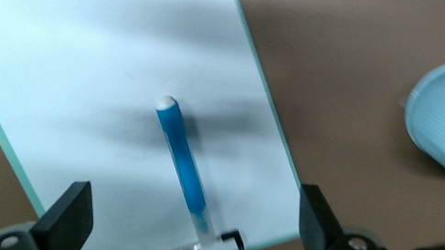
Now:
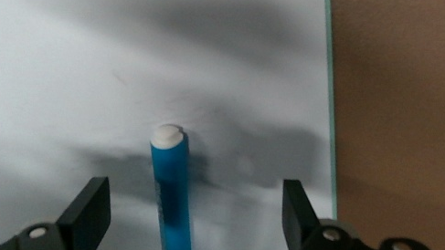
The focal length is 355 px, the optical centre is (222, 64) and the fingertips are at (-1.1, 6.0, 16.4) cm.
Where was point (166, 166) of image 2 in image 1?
[168, 121]
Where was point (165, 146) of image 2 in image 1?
[164, 108]
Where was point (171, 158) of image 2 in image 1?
[170, 116]
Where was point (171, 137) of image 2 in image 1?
[167, 102]
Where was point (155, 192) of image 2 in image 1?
[165, 138]
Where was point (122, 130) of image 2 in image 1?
[136, 105]
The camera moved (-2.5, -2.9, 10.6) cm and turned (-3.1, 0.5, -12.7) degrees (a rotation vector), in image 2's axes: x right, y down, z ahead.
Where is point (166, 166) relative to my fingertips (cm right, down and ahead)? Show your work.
Match in image 1: (168, 121)
Lens distortion: small
With the camera's turn undone = (168, 121) rotated by (3.1, -0.5, 12.7) degrees = (156, 88)
Disparity in y = 88 - 166 = -78 px
Pixels from centre = 88 - 64 = 24 px
Depth = (focal length * move down - pixels from centre * move ahead) / disparity = (355 * (-2.9) - 24 * 10.6) / (-78) = (-1029.5 - 254.4) / (-78) = -1283.9 / (-78) = 16.5 cm
Right of the camera = (x - centre x) * depth / focal length = (166 - 222) * 16.5 / 355 = -2.6 cm
Down from the camera = (y - centre y) * depth / focal length = (166 - 64) * 16.5 / 355 = 4.7 cm
Offset = (right, down, depth) - fingertips = (-2.6, 4.7, 16.5) - (-1.1, 6.0, 16.4) = (-1.5, -1.3, 0.1) cm
Is that point where the fingertips would close? maybe
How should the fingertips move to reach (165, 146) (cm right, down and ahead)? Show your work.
Match in image 1: (164, 108)
Lens distortion: small
With the camera's turn undone = (164, 108) rotated by (3.1, -0.5, 12.7) degrees = (155, 75)
Disparity in y = 75 - 146 = -71 px
Pixels from centre = 75 - 64 = 11 px
Depth = (focal length * move down - pixels from centre * move ahead) / disparity = (355 * (-2.9) - 11 * 10.6) / (-71) = (-1029.5 - 116.6) / (-71) = -1146.1 / (-71) = 16.1 cm
Right of the camera = (x - centre x) * depth / focal length = (165 - 222) * 16.1 / 355 = -2.6 cm
Down from the camera = (y - centre y) * depth / focal length = (146 - 64) * 16.1 / 355 = 3.7 cm
Offset = (right, down, depth) - fingertips = (-2.6, 3.7, 16.1) - (-1.1, 6.0, 16.4) = (-1.5, -2.3, -0.3) cm
Is that point where the fingertips would close? no
